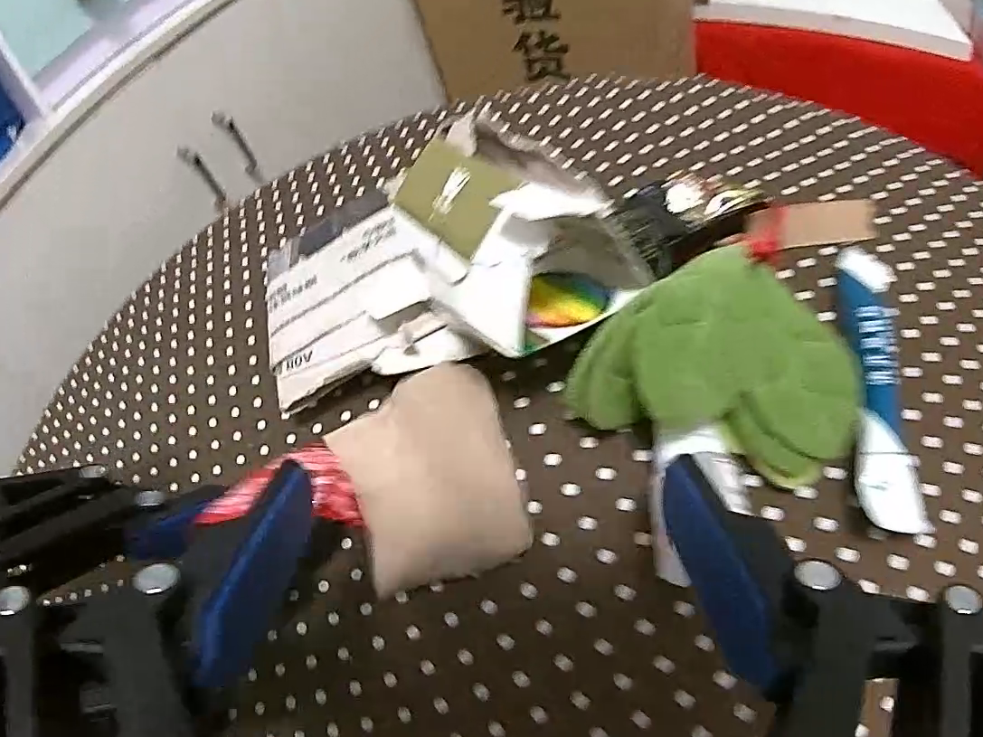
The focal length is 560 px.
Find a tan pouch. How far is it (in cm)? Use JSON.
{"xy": [440, 476], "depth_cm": 15.4}
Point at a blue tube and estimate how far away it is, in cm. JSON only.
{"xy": [877, 375], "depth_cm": 13.6}
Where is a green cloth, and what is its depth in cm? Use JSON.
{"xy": [731, 366], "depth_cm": 13.8}
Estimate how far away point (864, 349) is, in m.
0.14
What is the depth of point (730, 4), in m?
1.01
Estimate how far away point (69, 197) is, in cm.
47.7
